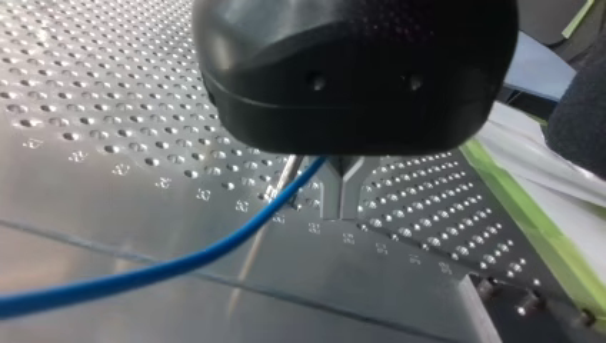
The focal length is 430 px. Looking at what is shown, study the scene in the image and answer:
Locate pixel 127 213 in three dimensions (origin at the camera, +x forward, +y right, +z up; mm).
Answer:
(185, -76, -12)

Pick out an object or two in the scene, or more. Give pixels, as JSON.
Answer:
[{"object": "blue cable", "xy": [217, 247]}]

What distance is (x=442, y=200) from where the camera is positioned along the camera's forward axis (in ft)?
1.065

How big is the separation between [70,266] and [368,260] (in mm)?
134

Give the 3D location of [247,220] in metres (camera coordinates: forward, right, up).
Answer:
(0.213, -0.029, -0.018)

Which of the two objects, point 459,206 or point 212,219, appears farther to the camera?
point 459,206

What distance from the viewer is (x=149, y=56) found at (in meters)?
0.343

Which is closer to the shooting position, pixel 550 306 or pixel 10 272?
pixel 10 272

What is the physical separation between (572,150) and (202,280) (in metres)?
0.782

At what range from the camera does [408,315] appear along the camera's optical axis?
200 millimetres

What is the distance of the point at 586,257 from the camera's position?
338 millimetres

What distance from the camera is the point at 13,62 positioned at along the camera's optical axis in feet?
0.845

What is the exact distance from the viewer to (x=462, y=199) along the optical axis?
1.120 ft

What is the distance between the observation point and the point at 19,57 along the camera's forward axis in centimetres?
26.2

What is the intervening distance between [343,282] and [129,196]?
10.5 centimetres

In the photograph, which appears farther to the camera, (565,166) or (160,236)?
(565,166)

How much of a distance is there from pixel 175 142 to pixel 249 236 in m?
0.087

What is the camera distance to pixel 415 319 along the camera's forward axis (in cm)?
19.9
